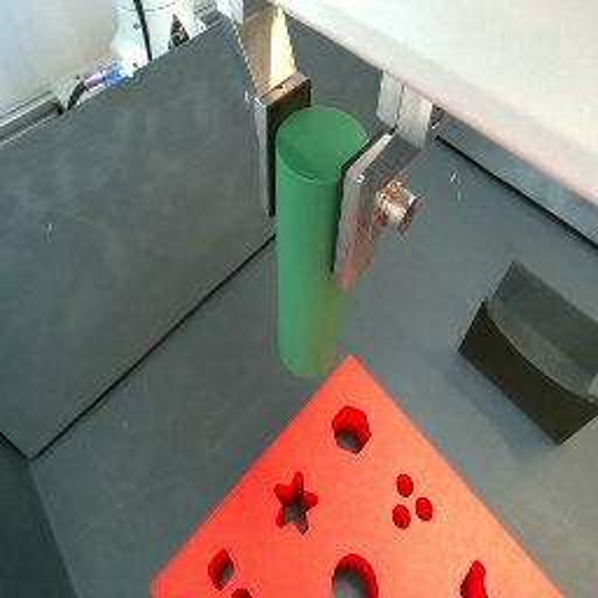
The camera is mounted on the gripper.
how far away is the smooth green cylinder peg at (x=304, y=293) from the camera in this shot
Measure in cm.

15.9 cm

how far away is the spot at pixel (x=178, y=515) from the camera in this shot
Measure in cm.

34.8 cm

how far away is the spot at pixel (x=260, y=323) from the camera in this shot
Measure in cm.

44.1 cm

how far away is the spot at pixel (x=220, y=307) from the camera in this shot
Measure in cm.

45.3 cm

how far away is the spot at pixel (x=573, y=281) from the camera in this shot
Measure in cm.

45.8 cm

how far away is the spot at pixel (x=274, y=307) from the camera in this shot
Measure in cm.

45.1 cm

